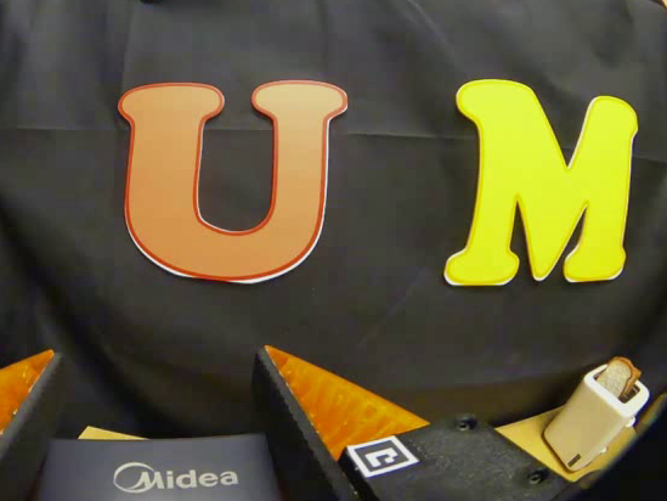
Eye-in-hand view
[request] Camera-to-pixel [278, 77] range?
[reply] Around 44.6 cm
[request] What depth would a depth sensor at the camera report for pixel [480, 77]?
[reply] Around 43.0 cm
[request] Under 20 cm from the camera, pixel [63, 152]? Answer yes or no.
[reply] No
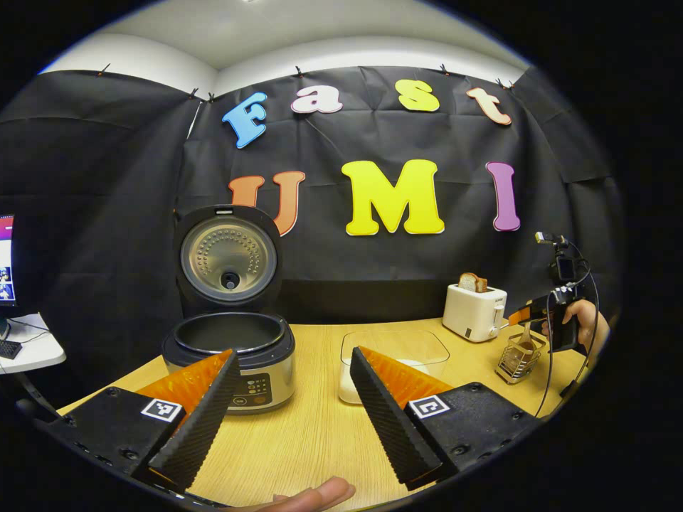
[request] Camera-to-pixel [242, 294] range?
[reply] Around 40.5 cm
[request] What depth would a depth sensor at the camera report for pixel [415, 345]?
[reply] Around 52.1 cm
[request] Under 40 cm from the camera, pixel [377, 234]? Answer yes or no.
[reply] No
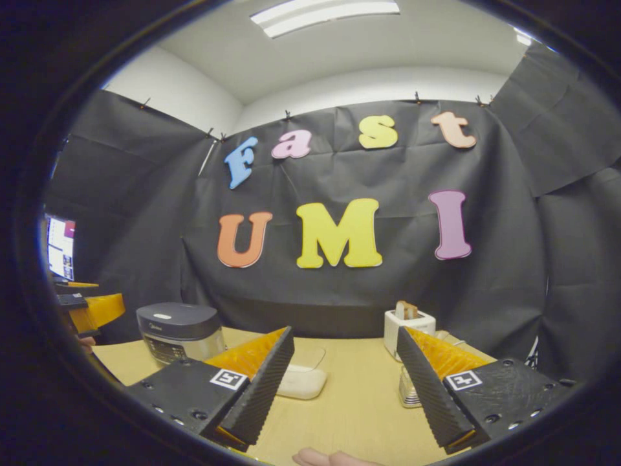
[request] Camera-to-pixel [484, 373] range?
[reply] Around 4.8 cm
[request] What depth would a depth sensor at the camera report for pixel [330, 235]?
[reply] Around 87.2 cm
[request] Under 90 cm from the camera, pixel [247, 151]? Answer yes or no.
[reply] No
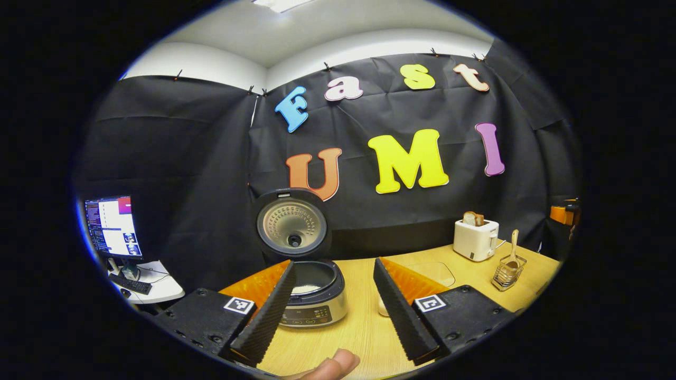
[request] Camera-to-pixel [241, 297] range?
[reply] Around 7.0 cm
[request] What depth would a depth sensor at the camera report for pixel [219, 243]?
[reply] Around 70.9 cm
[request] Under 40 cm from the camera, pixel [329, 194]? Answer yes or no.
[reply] No
